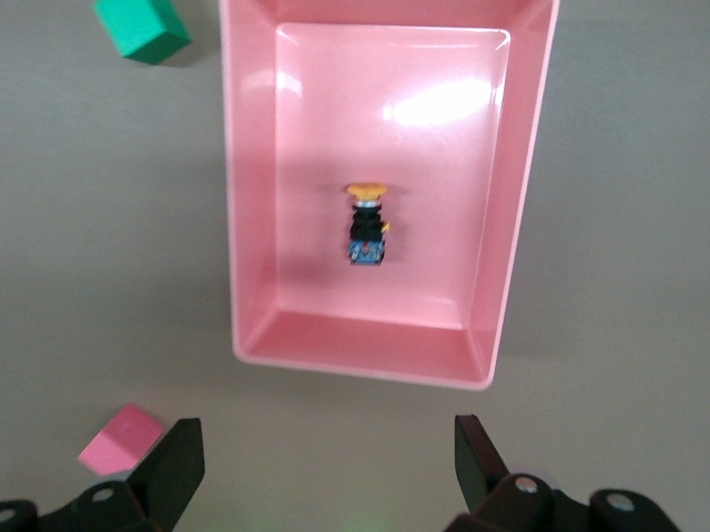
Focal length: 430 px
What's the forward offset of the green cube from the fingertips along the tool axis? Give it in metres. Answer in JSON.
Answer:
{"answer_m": 0.243}
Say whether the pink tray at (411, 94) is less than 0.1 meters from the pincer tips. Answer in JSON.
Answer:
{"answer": false}
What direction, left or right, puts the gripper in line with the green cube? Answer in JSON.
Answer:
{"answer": "left"}
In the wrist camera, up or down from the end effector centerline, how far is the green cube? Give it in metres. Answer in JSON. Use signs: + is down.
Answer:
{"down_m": -0.243}
